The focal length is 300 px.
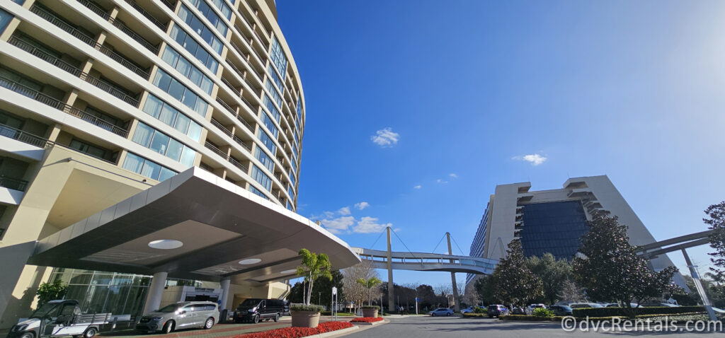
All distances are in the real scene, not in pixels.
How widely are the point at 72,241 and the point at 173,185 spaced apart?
921 cm

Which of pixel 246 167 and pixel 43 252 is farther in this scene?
pixel 246 167

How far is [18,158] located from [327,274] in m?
18.9

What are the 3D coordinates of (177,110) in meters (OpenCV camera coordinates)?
(-14.25, -4.50, 22.75)

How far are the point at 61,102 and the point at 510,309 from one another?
50.7 meters

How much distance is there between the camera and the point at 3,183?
16.4m

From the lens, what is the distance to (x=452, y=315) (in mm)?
47000

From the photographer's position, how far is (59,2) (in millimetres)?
18750

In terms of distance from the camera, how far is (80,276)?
19.3 metres

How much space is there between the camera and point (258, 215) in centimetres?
1281

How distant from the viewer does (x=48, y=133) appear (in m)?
17.7

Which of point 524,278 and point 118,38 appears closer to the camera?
point 118,38

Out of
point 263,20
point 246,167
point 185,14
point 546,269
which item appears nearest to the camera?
point 185,14

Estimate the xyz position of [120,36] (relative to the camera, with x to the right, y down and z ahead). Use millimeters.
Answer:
(-16820, -9235, 20562)

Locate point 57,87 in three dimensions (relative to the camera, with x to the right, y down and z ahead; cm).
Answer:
(-1953, -524, 1894)

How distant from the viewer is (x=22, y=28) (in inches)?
698

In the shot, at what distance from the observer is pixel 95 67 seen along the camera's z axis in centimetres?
2014

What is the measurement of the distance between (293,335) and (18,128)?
67.1ft

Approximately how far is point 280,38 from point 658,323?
45.0 meters

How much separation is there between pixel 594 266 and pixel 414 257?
135ft

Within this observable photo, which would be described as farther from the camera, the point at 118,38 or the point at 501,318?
the point at 501,318

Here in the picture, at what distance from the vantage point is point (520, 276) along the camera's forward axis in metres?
32.5

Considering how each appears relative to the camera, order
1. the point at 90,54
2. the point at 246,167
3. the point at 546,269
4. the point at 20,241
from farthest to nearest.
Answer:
the point at 546,269 > the point at 246,167 > the point at 90,54 > the point at 20,241
